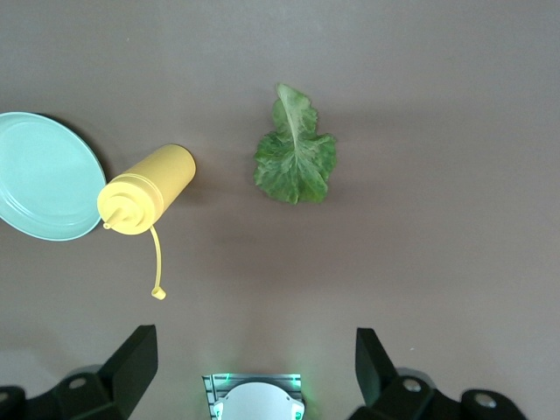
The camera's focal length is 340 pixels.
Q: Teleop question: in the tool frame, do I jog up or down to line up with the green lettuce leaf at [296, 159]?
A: up
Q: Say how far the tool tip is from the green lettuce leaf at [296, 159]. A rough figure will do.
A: 34 cm
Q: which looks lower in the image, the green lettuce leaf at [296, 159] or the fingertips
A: the fingertips
